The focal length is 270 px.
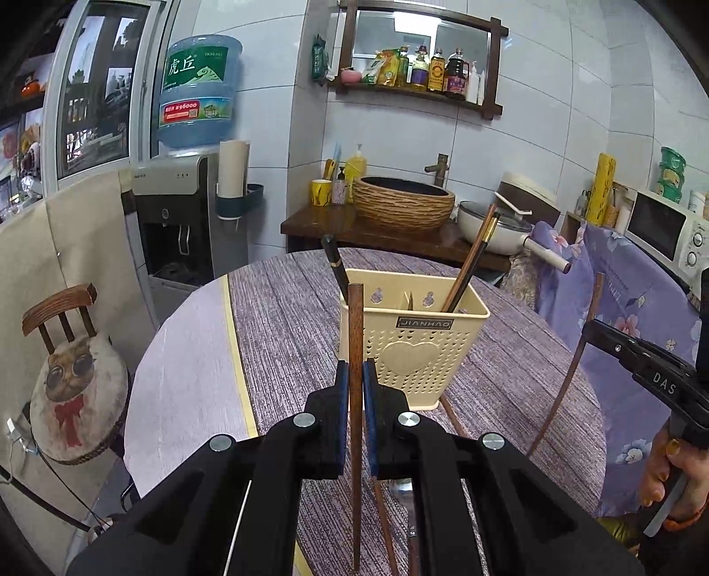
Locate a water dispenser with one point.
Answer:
(186, 213)

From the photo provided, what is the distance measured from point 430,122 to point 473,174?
30.9cm

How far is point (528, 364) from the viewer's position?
39.8cm

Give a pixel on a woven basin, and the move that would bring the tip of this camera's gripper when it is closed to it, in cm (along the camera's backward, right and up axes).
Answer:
(403, 204), offset (-67.4, 15.1, 32.5)

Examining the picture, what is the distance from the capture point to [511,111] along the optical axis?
87.6cm

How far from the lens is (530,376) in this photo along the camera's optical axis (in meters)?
0.37

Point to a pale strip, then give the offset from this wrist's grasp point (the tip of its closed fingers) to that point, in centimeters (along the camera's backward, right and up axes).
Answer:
(186,377), offset (-17.3, -22.6, -7.2)

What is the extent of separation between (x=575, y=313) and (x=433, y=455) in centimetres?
108.5

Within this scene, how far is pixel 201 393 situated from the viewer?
0.29 meters

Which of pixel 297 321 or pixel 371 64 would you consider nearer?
pixel 297 321

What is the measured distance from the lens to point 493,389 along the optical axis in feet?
1.15

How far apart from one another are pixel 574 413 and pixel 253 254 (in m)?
1.10

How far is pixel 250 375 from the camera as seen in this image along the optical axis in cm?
33.1

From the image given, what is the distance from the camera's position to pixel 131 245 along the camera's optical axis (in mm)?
698

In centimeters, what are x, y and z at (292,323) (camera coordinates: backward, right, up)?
(-43.0, -10.2, -4.1)

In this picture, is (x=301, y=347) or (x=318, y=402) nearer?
(x=318, y=402)

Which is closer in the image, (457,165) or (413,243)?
(413,243)

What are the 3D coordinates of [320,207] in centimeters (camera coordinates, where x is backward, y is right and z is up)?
(-106.8, -14.3, 37.2)

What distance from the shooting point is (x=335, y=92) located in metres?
0.97

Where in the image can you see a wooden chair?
(67, 390)

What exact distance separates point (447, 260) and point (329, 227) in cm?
40.2

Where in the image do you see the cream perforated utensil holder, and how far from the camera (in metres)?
(417,359), 0.260 metres

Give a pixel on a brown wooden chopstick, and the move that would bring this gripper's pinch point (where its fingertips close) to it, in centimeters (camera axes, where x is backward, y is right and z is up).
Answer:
(355, 328), offset (1.9, 0.0, 2.2)
